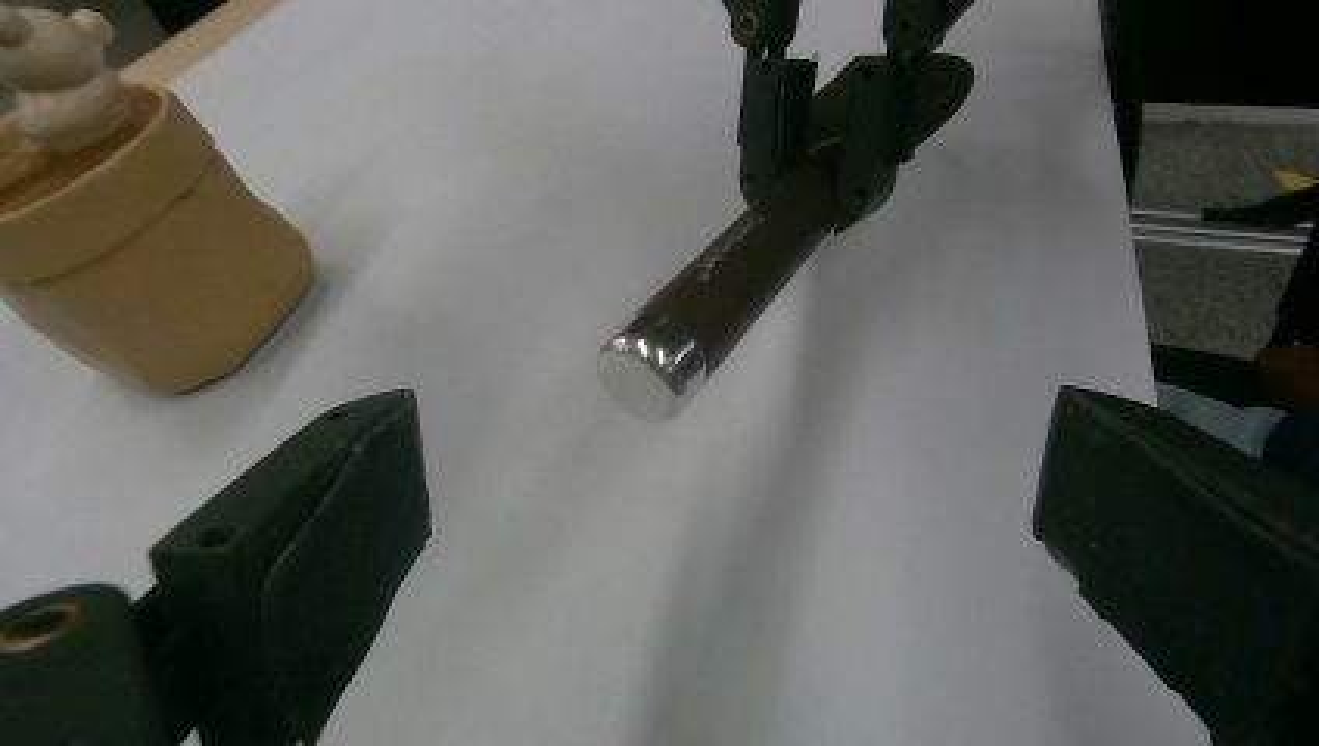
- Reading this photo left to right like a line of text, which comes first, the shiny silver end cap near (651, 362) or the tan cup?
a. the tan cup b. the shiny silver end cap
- a.
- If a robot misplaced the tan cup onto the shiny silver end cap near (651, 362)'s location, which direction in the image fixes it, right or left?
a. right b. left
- b.
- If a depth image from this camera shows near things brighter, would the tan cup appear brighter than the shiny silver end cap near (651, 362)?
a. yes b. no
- b.
